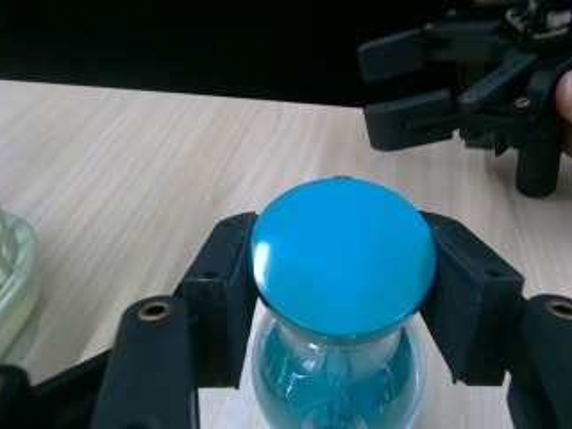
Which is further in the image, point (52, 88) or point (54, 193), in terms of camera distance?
point (52, 88)

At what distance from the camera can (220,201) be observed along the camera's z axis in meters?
0.277

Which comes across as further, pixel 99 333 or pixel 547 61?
pixel 99 333

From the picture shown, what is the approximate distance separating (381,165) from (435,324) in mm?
215

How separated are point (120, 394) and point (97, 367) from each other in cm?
2.0

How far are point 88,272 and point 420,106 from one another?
21.4 cm

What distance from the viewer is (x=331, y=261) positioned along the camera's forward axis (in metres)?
0.076

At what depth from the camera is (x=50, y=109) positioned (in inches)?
14.88

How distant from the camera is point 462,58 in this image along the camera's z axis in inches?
9.12

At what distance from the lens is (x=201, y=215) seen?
0.883ft

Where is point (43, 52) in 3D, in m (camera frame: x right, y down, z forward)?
(-0.575, -0.385, 0.948)

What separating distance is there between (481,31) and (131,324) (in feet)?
0.773

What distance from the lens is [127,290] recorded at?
233 millimetres

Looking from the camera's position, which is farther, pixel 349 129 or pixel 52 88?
pixel 52 88

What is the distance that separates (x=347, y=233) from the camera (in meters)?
0.080

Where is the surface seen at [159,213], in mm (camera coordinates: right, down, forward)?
(-87, -1, 273)

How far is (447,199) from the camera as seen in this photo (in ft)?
0.842

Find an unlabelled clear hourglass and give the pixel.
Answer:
(338, 269)
